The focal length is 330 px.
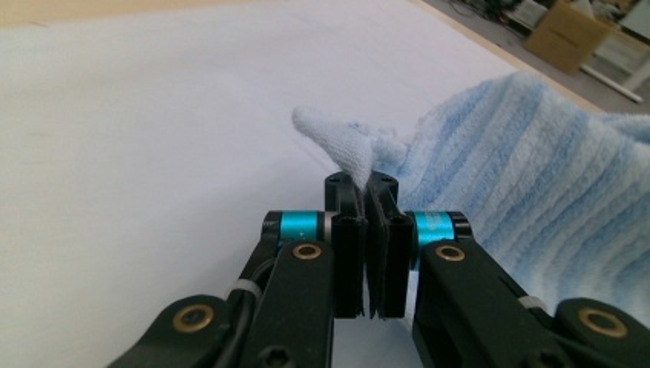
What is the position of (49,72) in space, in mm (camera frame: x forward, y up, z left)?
(178, 60, 149)

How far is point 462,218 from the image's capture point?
0.277ft

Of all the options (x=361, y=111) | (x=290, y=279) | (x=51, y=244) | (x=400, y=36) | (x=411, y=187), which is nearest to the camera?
(x=290, y=279)

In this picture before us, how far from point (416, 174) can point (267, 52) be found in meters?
0.160

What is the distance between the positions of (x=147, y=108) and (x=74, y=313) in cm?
11.1

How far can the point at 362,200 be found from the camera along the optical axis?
0.318 feet

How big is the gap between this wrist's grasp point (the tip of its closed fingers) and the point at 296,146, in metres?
0.091

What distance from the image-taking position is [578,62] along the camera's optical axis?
245.0cm

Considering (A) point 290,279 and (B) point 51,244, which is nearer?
(A) point 290,279

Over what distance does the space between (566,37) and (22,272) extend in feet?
10.361

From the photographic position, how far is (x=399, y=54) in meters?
0.321

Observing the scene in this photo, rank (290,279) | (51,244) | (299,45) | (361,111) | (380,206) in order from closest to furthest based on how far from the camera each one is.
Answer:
1. (290,279)
2. (380,206)
3. (51,244)
4. (361,111)
5. (299,45)

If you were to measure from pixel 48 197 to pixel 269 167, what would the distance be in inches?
3.72

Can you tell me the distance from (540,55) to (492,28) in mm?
446

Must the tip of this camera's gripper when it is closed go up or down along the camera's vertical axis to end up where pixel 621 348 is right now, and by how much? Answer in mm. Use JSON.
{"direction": "down", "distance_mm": 17}

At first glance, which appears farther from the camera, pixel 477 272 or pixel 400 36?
pixel 400 36

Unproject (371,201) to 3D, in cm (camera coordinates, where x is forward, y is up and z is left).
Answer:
(9.3, -0.5, -1.3)

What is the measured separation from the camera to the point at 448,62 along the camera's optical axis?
1.129 feet

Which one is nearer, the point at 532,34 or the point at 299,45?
the point at 299,45

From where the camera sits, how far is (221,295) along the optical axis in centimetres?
12.9

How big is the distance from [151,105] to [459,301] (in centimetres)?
18.5

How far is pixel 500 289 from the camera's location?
60 millimetres

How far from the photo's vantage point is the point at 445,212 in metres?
0.087

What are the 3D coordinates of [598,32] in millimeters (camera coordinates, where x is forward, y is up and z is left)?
(2304, 1054, -1906)

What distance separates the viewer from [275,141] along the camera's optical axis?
193mm

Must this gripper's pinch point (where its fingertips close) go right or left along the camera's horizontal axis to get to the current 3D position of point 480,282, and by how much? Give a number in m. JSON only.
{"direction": "right", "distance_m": 0.020}

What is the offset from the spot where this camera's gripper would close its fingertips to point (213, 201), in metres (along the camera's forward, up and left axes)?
(0.042, -0.001, 0.061)
